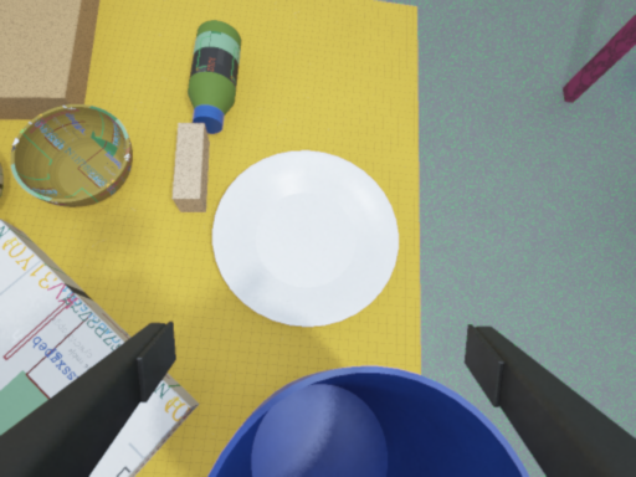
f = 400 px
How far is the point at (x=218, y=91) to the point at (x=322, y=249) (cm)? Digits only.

18.5

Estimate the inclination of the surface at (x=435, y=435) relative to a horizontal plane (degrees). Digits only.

88

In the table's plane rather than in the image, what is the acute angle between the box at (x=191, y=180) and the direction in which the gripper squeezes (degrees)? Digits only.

87

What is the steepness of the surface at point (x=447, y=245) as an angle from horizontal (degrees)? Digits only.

0

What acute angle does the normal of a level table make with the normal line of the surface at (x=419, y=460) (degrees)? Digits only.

87

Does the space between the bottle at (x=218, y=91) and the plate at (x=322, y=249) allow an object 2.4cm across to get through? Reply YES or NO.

YES

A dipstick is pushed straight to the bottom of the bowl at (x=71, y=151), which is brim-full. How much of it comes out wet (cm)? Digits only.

3.8

